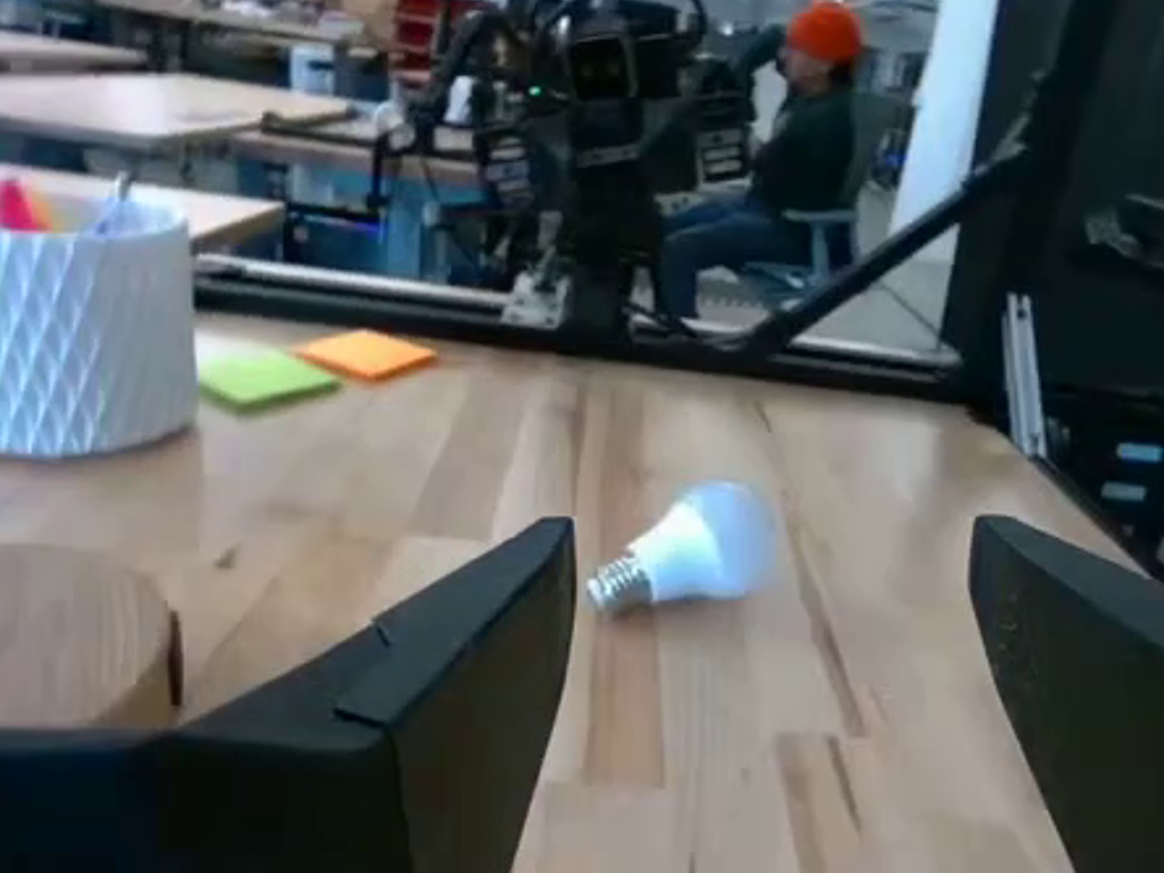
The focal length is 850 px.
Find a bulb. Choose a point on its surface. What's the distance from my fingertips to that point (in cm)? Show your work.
Where the fingertips would meet: pixel (786, 555), depth ≈ 11.0 cm
Bulb: pixel (690, 551), depth ≈ 39.6 cm
Ahead = object depth − fingertip depth = 39.6 − 11.0 = 28.6 cm
Right of the fingertips ≈ -1.8 cm
Down from the fingertips ≈ 4.8 cm
Total distance = √(ahead² + right² + down²) = √(28.6² + (-1.8)² + 4.8²) = 29.1 cm
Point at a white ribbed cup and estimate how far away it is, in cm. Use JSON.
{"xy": [56, 323], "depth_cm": 42.4}
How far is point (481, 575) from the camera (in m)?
0.085
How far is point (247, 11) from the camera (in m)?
4.122
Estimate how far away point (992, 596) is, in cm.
10.0
